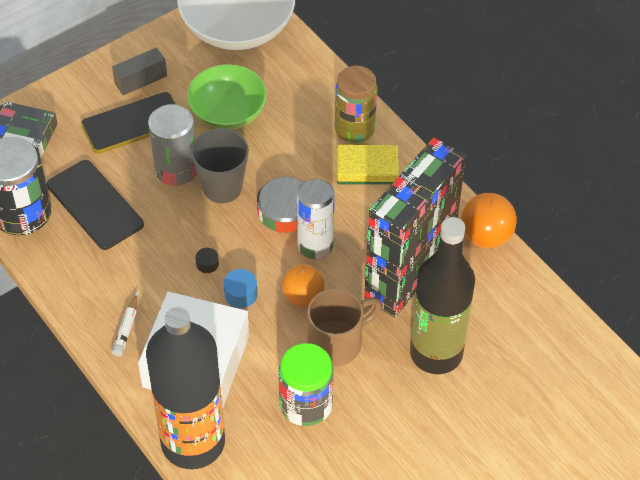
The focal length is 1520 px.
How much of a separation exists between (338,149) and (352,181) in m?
0.056

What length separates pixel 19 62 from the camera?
2.566 meters

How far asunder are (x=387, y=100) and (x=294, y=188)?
3.446 feet

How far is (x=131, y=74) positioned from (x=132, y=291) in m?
0.386

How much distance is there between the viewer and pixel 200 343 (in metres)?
1.854

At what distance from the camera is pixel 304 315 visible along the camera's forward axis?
86.30 inches

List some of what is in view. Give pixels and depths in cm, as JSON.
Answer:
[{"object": "marker", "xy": [125, 327], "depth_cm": 216.0}, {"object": "can", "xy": [315, 218], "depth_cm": 216.1}]

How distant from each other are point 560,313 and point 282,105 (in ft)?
1.848

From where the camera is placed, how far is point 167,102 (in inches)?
94.94

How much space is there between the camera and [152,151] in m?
2.288

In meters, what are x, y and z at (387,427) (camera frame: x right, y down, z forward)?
(0.093, 0.257, 2.088)

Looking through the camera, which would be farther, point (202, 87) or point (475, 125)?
point (475, 125)

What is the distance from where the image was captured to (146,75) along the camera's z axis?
242.4cm

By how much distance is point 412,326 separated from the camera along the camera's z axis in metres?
2.105

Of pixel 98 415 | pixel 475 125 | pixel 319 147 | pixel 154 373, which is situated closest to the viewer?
pixel 154 373

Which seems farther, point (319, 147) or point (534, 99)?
point (534, 99)

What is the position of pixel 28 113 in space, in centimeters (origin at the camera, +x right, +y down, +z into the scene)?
(-45.3, -19.7, 236.8)

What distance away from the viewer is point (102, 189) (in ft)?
7.581
